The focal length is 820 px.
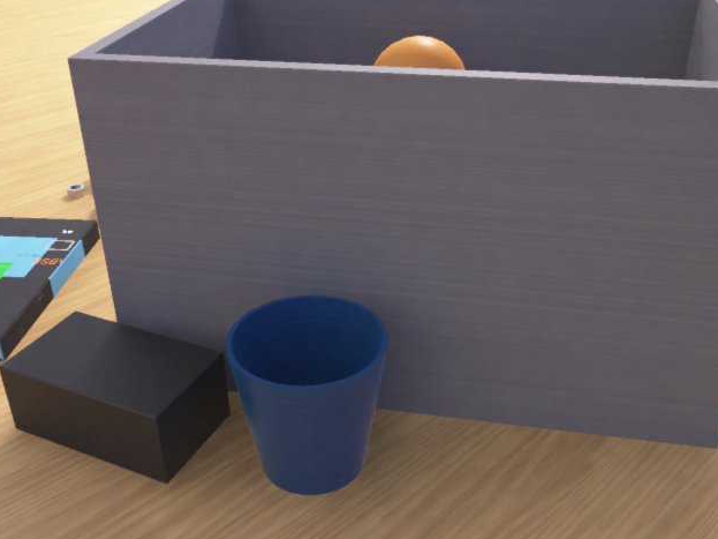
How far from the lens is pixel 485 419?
51.4cm

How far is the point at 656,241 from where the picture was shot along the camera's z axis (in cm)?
43.3

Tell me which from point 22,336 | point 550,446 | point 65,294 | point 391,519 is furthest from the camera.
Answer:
point 65,294

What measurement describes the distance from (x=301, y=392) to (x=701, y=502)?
0.234 m

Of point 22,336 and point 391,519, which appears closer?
point 391,519

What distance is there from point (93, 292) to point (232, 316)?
0.194m

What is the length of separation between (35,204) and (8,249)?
12.8cm

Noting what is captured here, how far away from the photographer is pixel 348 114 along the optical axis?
430mm

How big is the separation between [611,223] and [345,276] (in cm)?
15.3

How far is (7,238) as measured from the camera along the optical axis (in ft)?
2.282

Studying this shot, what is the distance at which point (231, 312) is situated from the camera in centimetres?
51.0

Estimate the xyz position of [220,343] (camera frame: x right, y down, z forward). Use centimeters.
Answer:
(-8.9, 4.7, 52.4)

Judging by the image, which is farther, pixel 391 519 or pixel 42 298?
pixel 42 298

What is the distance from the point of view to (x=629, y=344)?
1.533 ft

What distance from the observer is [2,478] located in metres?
0.475

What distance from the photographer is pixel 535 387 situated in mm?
495

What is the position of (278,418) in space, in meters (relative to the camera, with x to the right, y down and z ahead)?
(-0.042, 0.077, 0.424)
